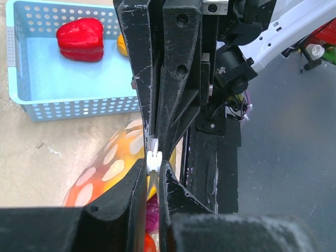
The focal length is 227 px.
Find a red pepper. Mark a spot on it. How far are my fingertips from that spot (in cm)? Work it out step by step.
Where the fingertips would meet: at (154, 164), depth: about 14.8 cm
Red pepper: at (80, 40), depth: about 42.6 cm
Forward = object depth - fingertip depth = 42.6 - 14.8 = 27.8 cm
Right of the fingertips: about -15.5 cm
Down from the fingertips: about -18.9 cm
Straight-line distance = sqrt(forward^2 + right^2 + down^2) = sqrt(27.8^2 + (-15.5)^2 + (-18.9)^2) = 37.0 cm
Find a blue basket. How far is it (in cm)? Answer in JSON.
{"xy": [71, 102], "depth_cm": 35.1}
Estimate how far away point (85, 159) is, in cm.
39.5
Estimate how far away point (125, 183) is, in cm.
10.1
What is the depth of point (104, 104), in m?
0.388
